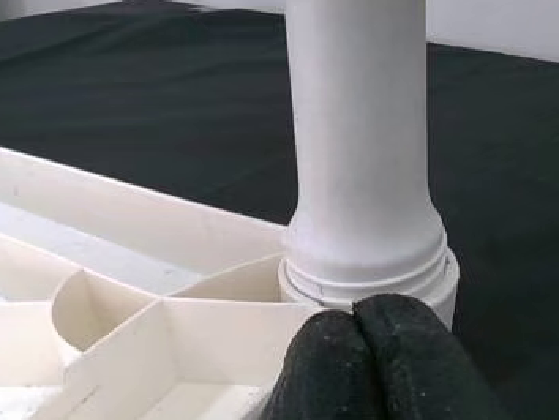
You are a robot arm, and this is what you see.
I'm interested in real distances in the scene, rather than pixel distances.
measured distance the spot at pixel x=146, y=247 to the spot at pixel x=501, y=93 ... 329 millimeters
Euclidean the spot at pixel x=542, y=46–the spot at pixel x=411, y=218 ... 447 millimeters
depth gap the spot at pixel x=444, y=303 vs the spot at pixel x=332, y=386 ... 135 millimeters
camera range to the spot at pixel x=146, y=247 ... 291 millimeters
